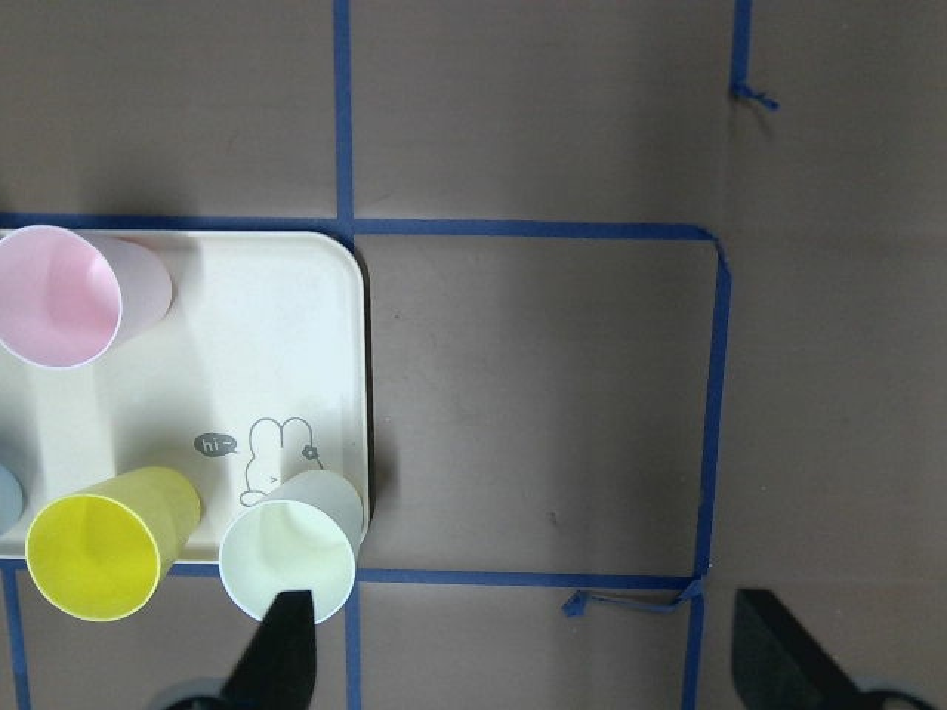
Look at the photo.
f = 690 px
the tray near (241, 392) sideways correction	Left by 17 centimetres.
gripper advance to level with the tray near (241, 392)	29 centimetres.
